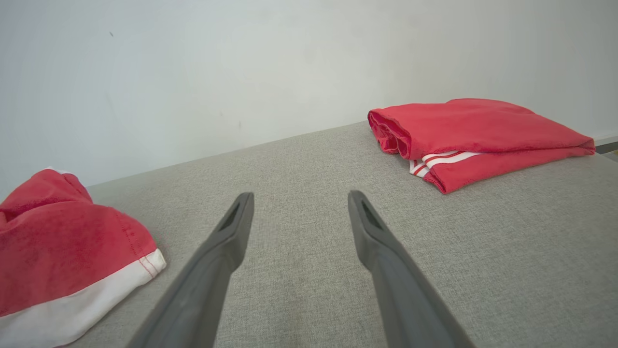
<question>Work out how far pixel column 204, row 41 is from the camera's viewpoint. Use mm.</question>
<answer>484mm</answer>
<question>What's the z-distance of the garment near column 62, row 252 from the camera? Use mm.</question>
<answer>174mm</answer>
<question>Looking at this photo, what's the depth of pixel column 218, row 157? Use mm.</question>
<answer>416mm</answer>
<question>How far does pixel column 348, row 32 lie from the point of view of this shot? Use mm.</question>
<answer>494mm</answer>
<question>Depth estimate for pixel column 506, row 79, please. Use mm.</question>
<answer>562mm</answer>
<question>In terms of distance to the camera, which is greater: pixel column 288, row 124 or pixel column 287, row 298?</question>
<answer>pixel column 288, row 124</answer>
<question>Calculate the distance from pixel column 218, row 157 to the garment near column 62, row 252. Use mm.</question>
<answer>259mm</answer>
<question>Guess how far pixel column 559, row 54 is from the lens. Use mm.</question>
<answer>535mm</answer>
